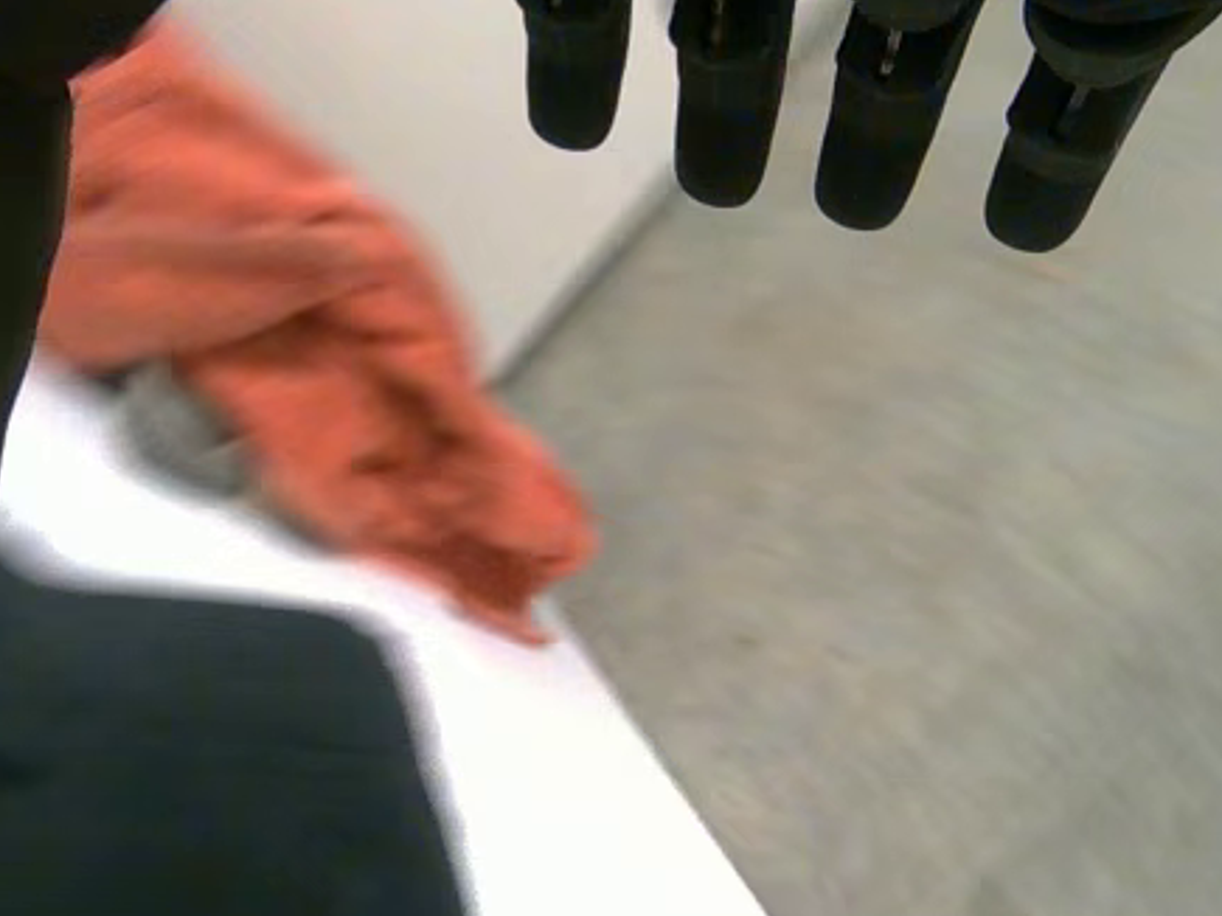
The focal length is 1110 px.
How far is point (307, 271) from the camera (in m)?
0.523
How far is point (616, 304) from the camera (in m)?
0.940
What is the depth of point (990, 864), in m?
0.625
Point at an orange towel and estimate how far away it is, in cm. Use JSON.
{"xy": [223, 254], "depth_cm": 51.2}
